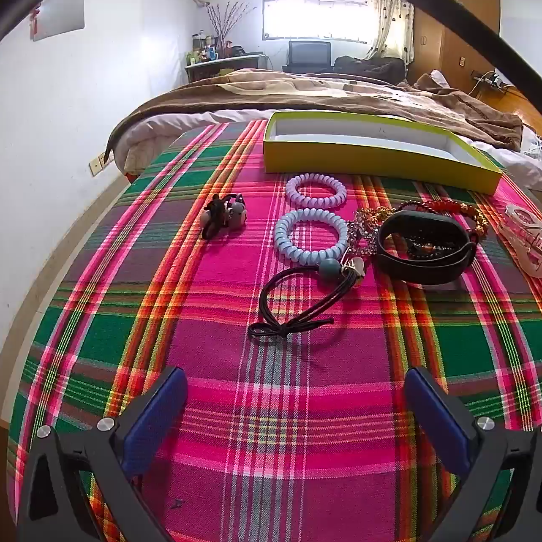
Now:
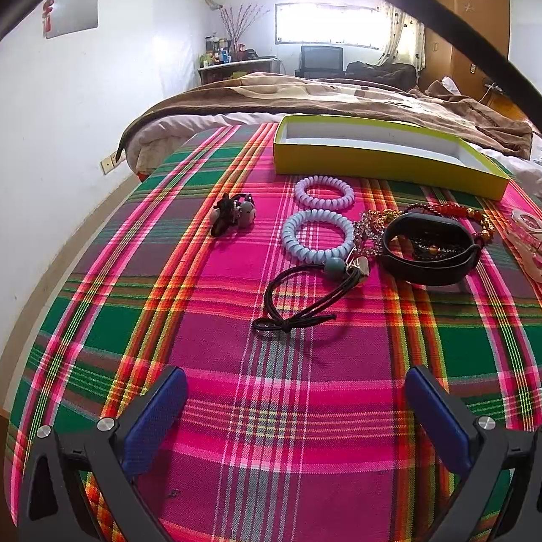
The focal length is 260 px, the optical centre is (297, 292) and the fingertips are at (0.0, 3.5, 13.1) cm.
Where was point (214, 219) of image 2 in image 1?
[205, 222]
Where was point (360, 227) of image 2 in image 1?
[354, 227]
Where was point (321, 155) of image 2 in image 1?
[311, 152]
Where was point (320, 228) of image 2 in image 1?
[313, 227]
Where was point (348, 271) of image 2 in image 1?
[344, 272]
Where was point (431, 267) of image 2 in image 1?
[427, 266]
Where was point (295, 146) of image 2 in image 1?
[285, 144]
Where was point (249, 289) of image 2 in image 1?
[243, 293]
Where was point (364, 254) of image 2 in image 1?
[359, 253]
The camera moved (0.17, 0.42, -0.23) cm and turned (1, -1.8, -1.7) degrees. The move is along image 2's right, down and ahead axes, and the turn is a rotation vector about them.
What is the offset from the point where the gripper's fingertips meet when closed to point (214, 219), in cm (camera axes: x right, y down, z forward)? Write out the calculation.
In image 1: (205, 222)
Lens distortion: small
Without the rotation = (205, 222) rotated by (-1, 1.8, 1.7) degrees = (216, 225)
Shift in y = 225 - 219 = 6 px, too small to triangulate
Depth ~ 17.7 cm
Right of the camera ~ -6.0 cm
Down from the camera ~ -5.2 cm
Offset = (right, down, depth) - fingertips = (-6.0, -5.2, 17.7) - (0.0, 3.5, 13.1) = (-6.0, -8.7, 4.6) cm
Between the fingers? no
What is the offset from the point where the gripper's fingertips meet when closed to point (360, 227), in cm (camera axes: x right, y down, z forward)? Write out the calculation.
In image 1: (354, 227)
Lens distortion: small
Without the rotation = (354, 227) rotated by (-1, 1.8, 1.7) degrees = (364, 233)
Shift in y = 233 - 227 = 6 px, too small to triangulate
Depth ~ 16.9 cm
Right of the camera ~ 4.3 cm
Down from the camera ~ -4.4 cm
Offset = (right, down, depth) - fingertips = (4.3, -4.4, 16.9) - (0.0, 3.5, 13.1) = (4.3, -7.9, 3.8) cm
Between the fingers? no
